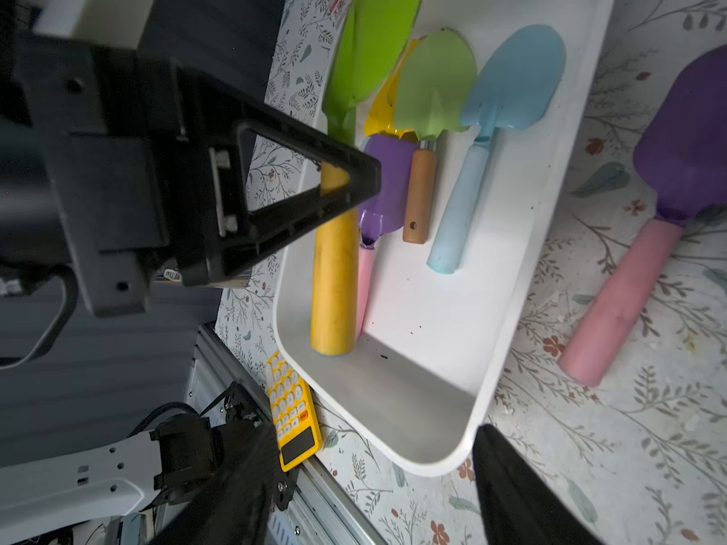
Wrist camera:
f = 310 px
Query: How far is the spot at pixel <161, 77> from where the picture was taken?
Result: The spot at pixel <161, 77> sits about 8.0 cm away.
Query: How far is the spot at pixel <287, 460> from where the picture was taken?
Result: The spot at pixel <287, 460> sits about 39.7 cm away.
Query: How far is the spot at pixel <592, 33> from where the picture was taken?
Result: The spot at pixel <592, 33> sits about 15.6 cm away.
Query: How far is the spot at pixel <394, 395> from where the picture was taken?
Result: The spot at pixel <394, 395> sits about 27.9 cm away.
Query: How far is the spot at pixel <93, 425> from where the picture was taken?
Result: The spot at pixel <93, 425> sits about 59.9 cm away.
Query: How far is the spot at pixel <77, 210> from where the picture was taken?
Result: The spot at pixel <77, 210> sits about 7.6 cm away.
